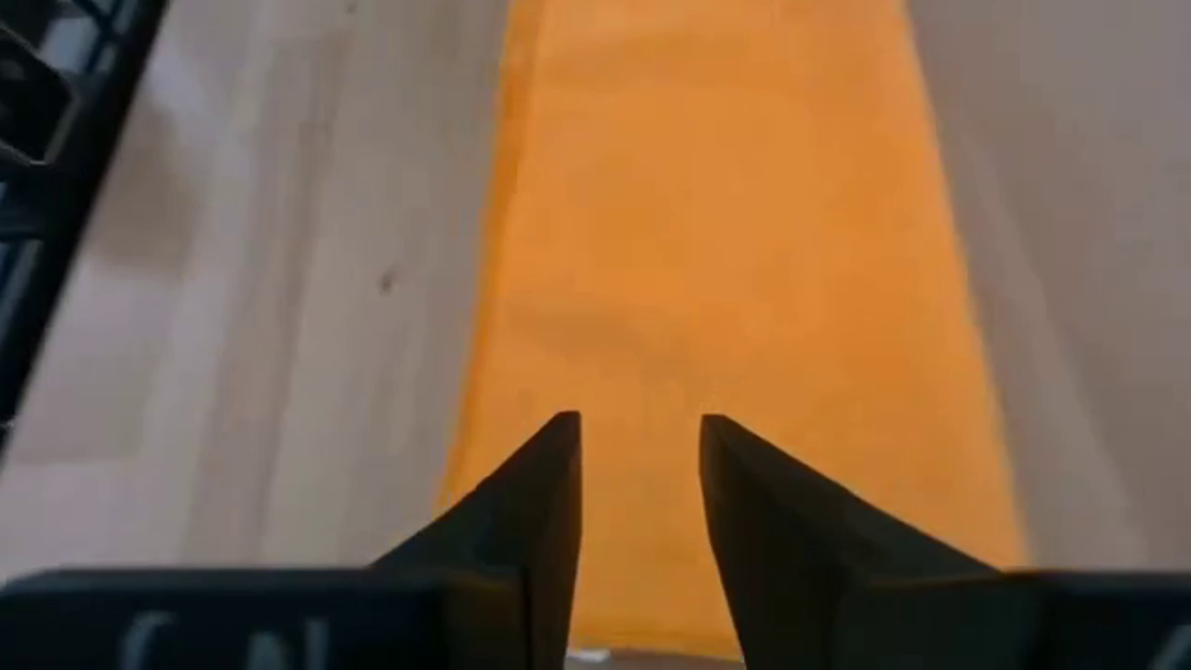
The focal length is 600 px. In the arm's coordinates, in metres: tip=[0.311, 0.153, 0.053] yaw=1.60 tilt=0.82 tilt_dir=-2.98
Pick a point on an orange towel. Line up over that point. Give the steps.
Orange towel: at (726, 268)
Going straight down, the gripper lands at: (664, 498)
Offset right in the picture ≈ 0.023 m
Offset up in the picture ≈ 0.070 m
Picture right, in the arm's axes = (cos(yaw), sin(yaw)) = (cos(1.60), sin(1.60)) = (-0.029, 1.000)
Picture up, in the arm's axes = (-sin(yaw), cos(yaw)) = (-1.000, -0.029)
Move = offset right · picture right + offset up · picture up = 0.023 · (-0.029, 1.000) + 0.070 · (-1.000, -0.029) = (-0.071, 0.021) m
New position = tip + move = (0.311, 0.153) + (-0.071, 0.021) = (0.240, 0.174) m
Distance to move = √((-0.071)² + 0.021²) = 0.074 m
Lined up to begin with (within 0.02 m)? 0.074 ≥ 0.02, so no
